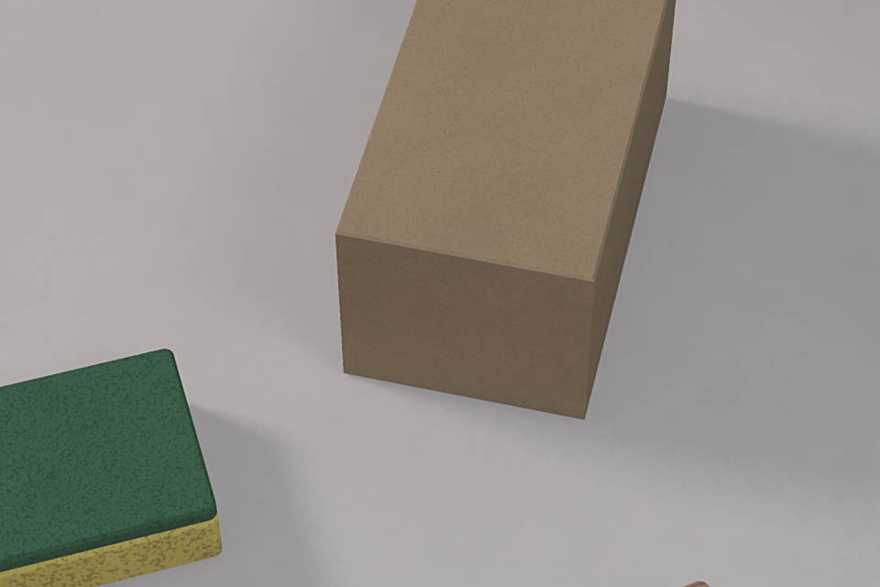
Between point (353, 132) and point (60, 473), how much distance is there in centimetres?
17.4

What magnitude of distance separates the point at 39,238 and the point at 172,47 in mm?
92

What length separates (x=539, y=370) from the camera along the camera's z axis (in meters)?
0.718

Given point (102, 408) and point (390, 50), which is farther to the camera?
point (390, 50)

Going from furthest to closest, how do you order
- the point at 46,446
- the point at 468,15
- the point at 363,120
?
1. the point at 363,120
2. the point at 468,15
3. the point at 46,446

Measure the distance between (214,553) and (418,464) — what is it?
67mm

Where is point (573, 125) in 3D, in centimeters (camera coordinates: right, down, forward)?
(3.9, -4.9, 71.6)

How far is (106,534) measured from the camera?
0.678 metres

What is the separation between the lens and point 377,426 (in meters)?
0.732

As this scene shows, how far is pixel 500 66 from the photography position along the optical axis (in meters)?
0.731

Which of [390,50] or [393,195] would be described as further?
[390,50]

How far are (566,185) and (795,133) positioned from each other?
0.133m

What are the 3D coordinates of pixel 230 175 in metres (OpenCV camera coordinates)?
(-0.068, -0.038, 0.794)

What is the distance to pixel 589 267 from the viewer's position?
683 mm

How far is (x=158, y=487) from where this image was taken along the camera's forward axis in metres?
0.688

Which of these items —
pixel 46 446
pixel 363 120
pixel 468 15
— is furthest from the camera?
pixel 363 120

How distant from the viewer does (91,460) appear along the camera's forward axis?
2.275ft

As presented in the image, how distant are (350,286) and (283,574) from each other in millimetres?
85

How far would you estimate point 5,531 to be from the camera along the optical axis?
2.227ft

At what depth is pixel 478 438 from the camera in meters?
0.729

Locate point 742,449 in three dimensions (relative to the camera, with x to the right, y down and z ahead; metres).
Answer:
(0.090, 0.046, 0.726)

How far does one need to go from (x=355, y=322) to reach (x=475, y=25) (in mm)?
99

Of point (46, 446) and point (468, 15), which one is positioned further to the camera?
point (468, 15)
